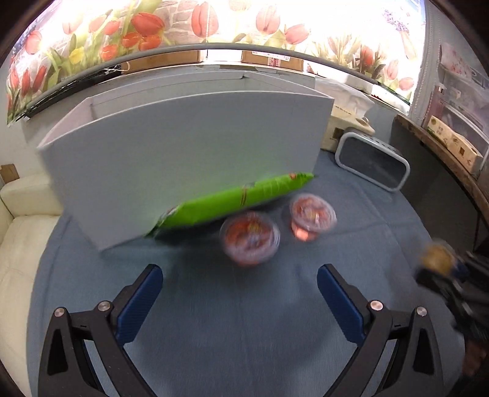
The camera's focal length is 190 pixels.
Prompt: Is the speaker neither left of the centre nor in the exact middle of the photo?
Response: Yes.

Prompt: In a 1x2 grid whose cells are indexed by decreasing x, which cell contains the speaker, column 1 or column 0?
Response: Column 0.

